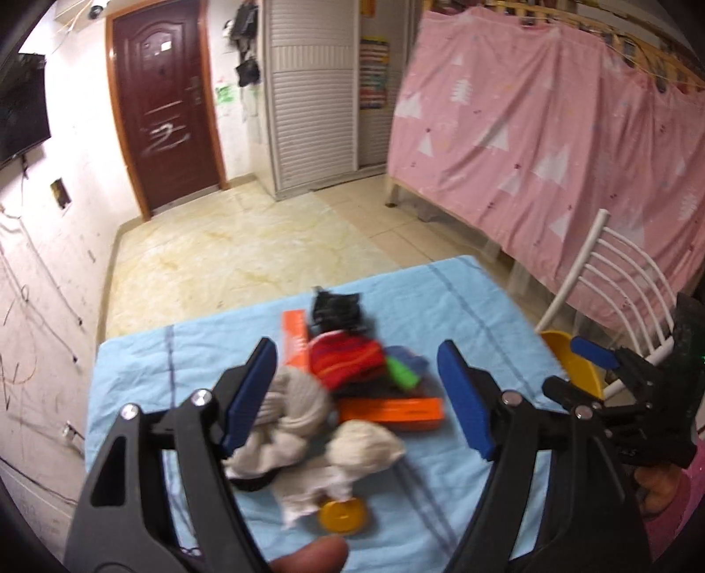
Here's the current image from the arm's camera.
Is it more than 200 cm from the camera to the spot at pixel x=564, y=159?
No.
